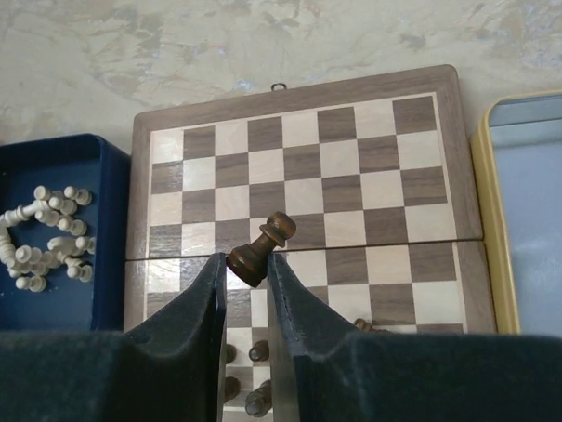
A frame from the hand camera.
Question: I'd like to know which is nearer the camera: the spot at pixel [17, 238] or the spot at pixel [456, 177].
(A) the spot at pixel [456, 177] (B) the spot at pixel [17, 238]
Answer: A

Question: Give me the range from the camera to the spot at pixel [162, 195].
(A) 22.1 cm (B) 57.7 cm (C) 13.7 cm (D) 35.7 cm
Answer: D

Question: Need depth of the spot at pixel [400, 57] from the camera.
(A) 37.3 cm (B) 77.2 cm (C) 8.7 cm (D) 18.0 cm
Answer: A

Question: what depth is the spot at pixel [300, 237] at
(A) 7.2 cm (B) 32.5 cm (C) 15.3 cm (D) 3.4 cm
Answer: B

